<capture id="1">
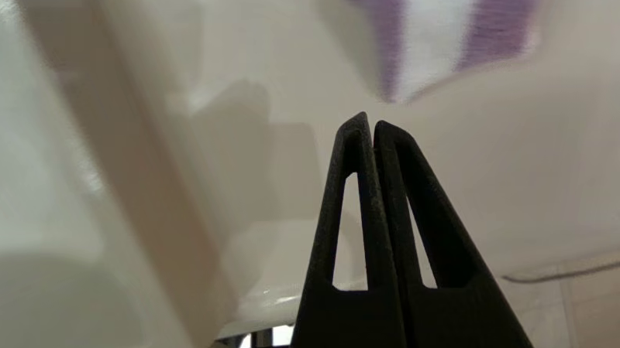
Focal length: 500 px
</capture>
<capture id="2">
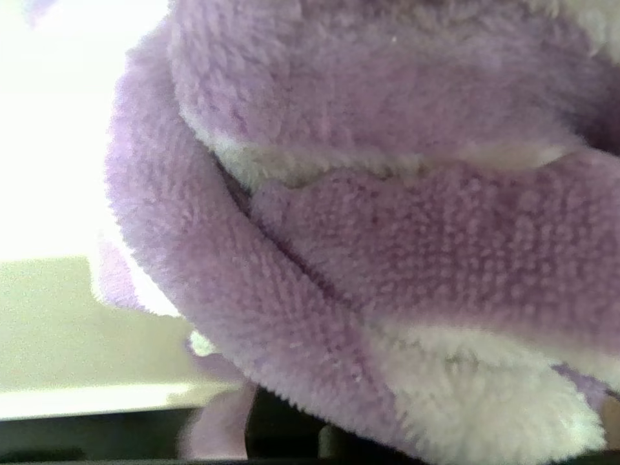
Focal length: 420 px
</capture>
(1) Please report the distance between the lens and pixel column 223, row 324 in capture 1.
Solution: 296 millimetres.
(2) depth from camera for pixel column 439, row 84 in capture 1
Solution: 237 millimetres.
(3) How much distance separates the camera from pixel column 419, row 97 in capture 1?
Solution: 241 millimetres.
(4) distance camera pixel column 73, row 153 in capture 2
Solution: 294 millimetres.
